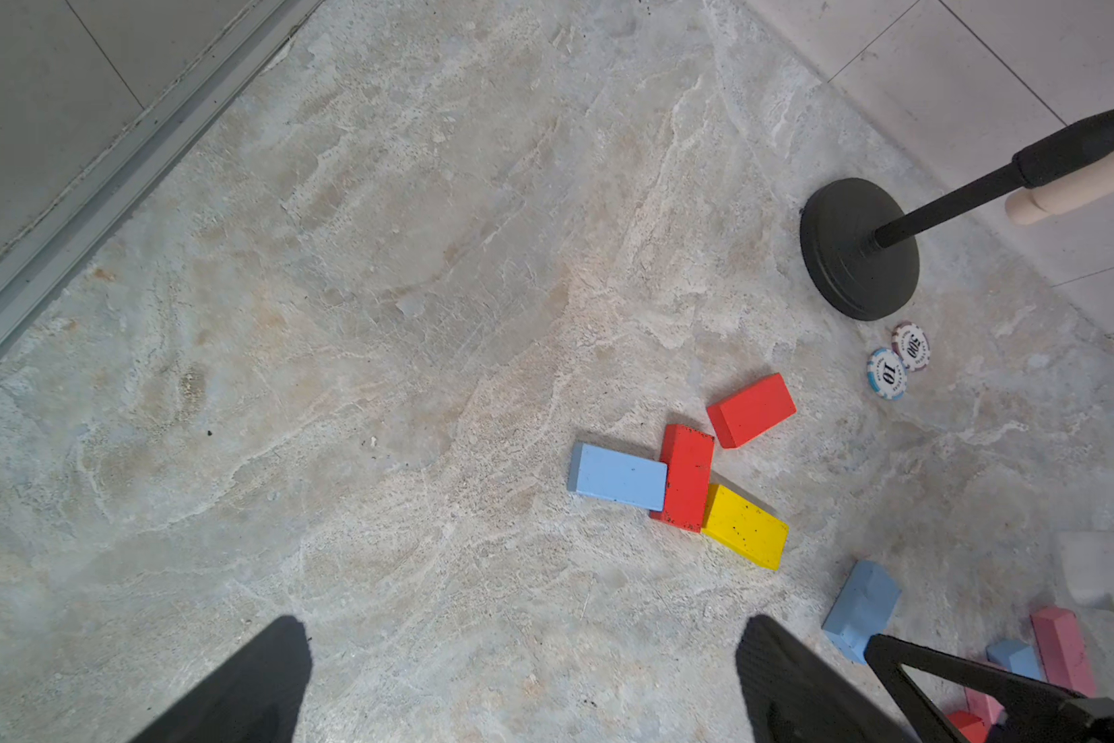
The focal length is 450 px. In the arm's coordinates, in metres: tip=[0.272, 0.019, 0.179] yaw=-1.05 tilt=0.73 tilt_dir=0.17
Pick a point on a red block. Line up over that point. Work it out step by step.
Red block: pixel (752, 411)
Spot straight below the gripper: (437, 535)
Error right in the picture: about 0.206 m
Error up in the picture: about 0.069 m
Picture right, in the arm's axes = (cos(yaw), sin(yaw)) = (cos(-1.05), sin(-1.05)) = (0.498, -0.867)
Picture up, in the arm's axes = (-sin(yaw), cos(yaw)) = (0.867, 0.498)
Move = error right * picture right + error up * picture up = 0.206 * (0.498, -0.867) + 0.069 * (0.867, 0.498) = (0.162, -0.144) m
Goal = tip + move = (0.272, 0.019) + (0.162, -0.144) = (0.434, -0.125) m
Length of the move = sqrt(0.162^2 + (-0.144)^2) = 0.217 m
Lined up to begin with (within 0.02 m)? 0.217 >= 0.02, so no
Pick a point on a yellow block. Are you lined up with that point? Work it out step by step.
Yellow block: pixel (743, 527)
Spot straight below the gripper: (437, 535)
Error right in the picture: about 0.193 m
Error up in the picture: about 0.000 m
Picture right, in the arm's axes = (cos(yaw), sin(yaw)) = (cos(-1.05), sin(-1.05)) = (0.498, -0.867)
Picture up, in the arm's axes = (-sin(yaw), cos(yaw)) = (0.867, 0.498)
Move = error right * picture right + error up * picture up = 0.193 * (0.498, -0.867) + 0.000 * (0.867, 0.498) = (0.096, -0.167) m
Goal = tip + move = (0.272, 0.019) + (0.096, -0.167) = (0.368, -0.148) m
Length of the move = sqrt(0.096^2 + (-0.167)^2) = 0.193 m
Lined up (within 0.02 m)? 0.193 >= 0.02, so no
